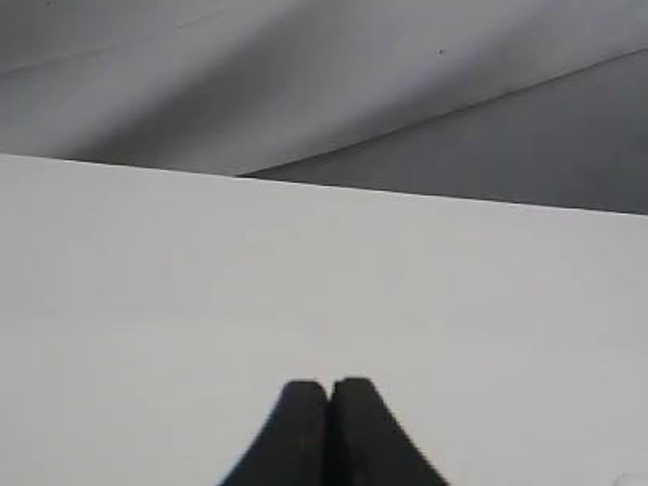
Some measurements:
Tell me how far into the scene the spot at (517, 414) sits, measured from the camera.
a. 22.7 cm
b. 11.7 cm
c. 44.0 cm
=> c
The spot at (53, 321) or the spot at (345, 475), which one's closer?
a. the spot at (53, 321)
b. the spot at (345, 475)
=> b
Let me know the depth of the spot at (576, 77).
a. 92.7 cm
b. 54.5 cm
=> a
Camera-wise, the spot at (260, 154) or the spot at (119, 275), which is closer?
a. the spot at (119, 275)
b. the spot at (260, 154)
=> a
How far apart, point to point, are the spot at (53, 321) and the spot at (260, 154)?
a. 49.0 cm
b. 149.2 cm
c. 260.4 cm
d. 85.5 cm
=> a
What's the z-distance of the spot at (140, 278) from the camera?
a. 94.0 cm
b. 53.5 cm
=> b
